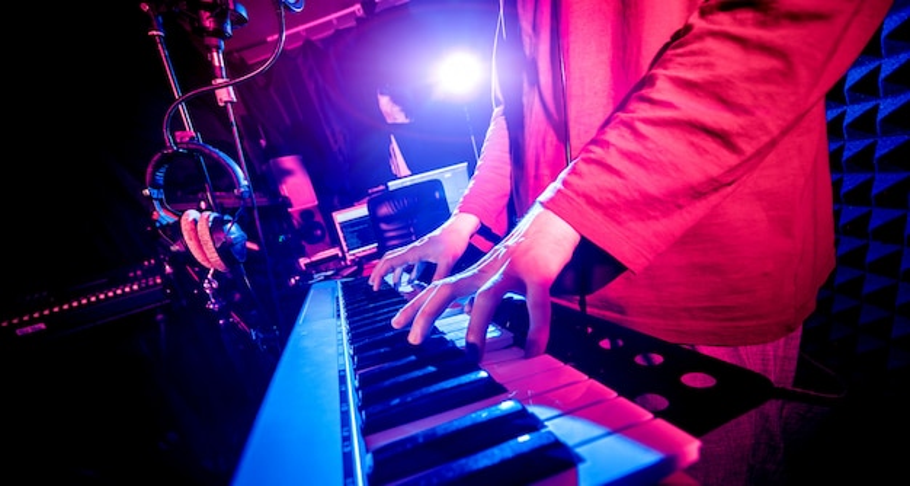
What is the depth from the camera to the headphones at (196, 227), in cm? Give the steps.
Opposite edges: (202, 142), (202, 267)
Physical span across the line of sight ≈ 14.8 cm
Apparent span = 267 - 142 = 125 px
Focal length ≈ 450 px
Depth = focal length * physical span / apparent span = 450 * 14.8 / 125 = 53.3 cm
